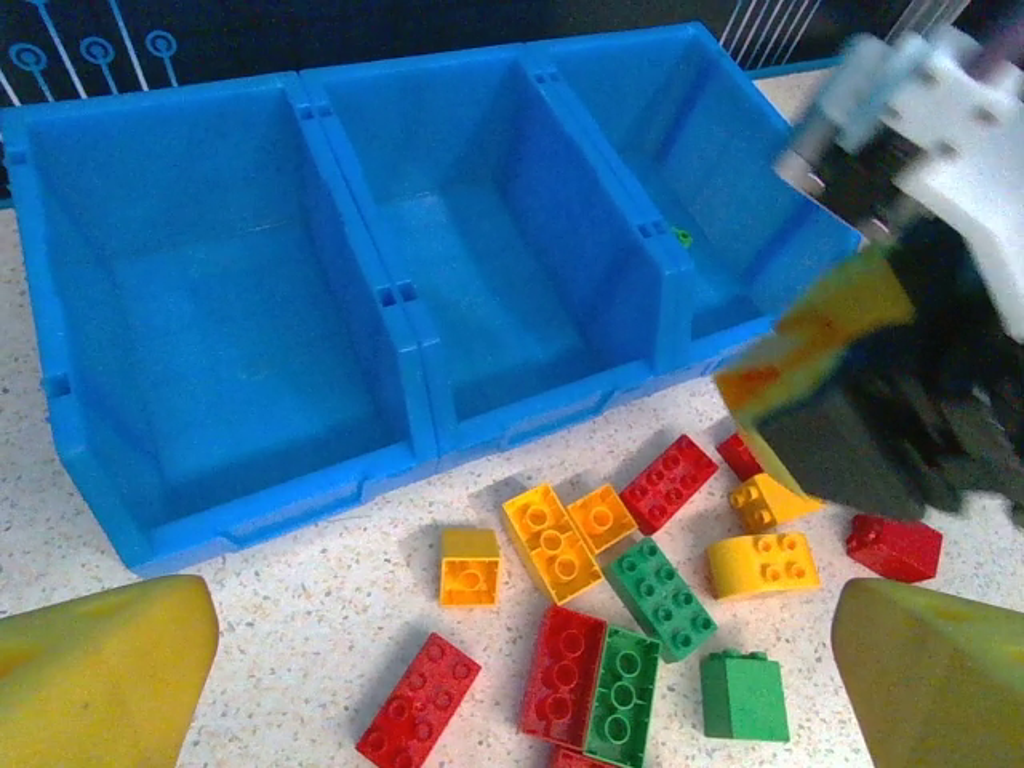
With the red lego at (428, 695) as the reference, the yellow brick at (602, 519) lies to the right in the picture.
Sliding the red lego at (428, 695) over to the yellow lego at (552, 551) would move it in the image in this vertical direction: up.
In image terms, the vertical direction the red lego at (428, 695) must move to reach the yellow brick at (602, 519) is up.
